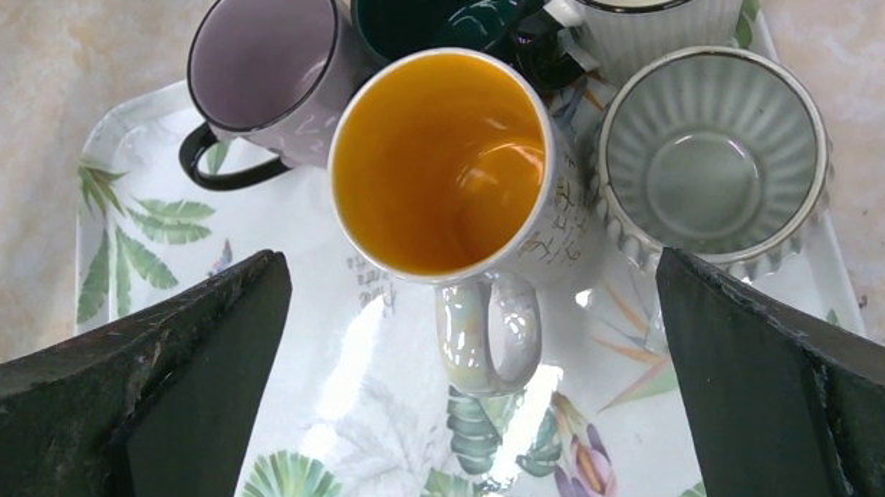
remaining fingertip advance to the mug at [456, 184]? 13.2 centimeters
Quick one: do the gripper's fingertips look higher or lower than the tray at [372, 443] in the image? higher
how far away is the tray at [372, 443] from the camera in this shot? 33.5 centimeters
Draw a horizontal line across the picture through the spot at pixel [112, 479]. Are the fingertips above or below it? above
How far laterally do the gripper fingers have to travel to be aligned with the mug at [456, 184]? left 1.3 centimeters
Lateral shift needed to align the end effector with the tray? left 5.9 centimeters
